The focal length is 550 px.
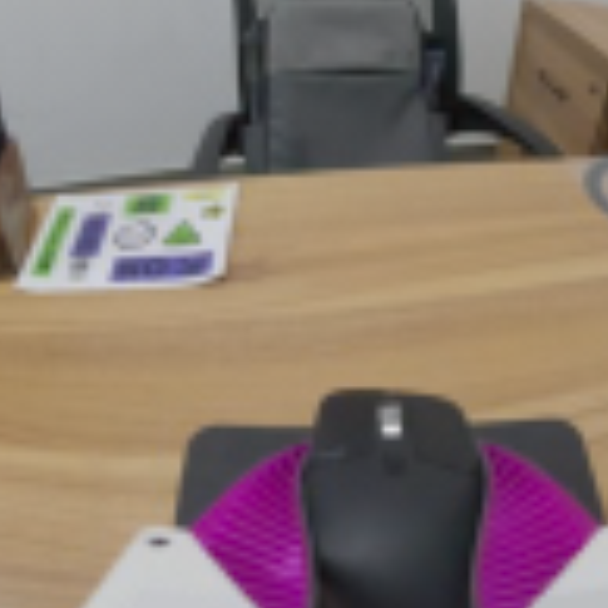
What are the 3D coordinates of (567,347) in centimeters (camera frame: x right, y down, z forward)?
(19.6, 3.7, 37.9)

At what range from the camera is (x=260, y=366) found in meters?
0.383

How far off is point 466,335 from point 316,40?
2.015 ft

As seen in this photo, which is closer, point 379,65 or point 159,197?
point 159,197

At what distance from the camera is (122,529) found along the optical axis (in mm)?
299

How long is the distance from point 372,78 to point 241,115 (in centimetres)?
23.8

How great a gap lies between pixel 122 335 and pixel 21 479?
0.457 feet

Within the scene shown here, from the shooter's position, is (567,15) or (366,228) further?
(567,15)

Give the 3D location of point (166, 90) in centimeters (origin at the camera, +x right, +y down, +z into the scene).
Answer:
(-44.3, -63.3, 155.9)

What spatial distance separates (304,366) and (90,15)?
1.452 metres

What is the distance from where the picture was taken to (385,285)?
435 millimetres

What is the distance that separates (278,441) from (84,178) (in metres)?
1.664

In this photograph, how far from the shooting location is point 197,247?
470mm

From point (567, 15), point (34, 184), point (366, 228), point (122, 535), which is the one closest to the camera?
point (122, 535)

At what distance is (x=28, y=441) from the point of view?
0.339m

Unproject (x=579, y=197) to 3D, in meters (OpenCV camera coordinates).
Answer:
(0.285, -0.108, 0.512)

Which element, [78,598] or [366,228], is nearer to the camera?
[78,598]

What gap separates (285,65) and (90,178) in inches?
45.93

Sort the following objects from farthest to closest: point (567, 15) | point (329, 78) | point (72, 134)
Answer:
1. point (72, 134)
2. point (567, 15)
3. point (329, 78)

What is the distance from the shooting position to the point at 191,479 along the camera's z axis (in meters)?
0.321

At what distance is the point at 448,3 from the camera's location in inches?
35.03

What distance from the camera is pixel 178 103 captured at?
1594 mm

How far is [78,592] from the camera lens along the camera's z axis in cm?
26.8
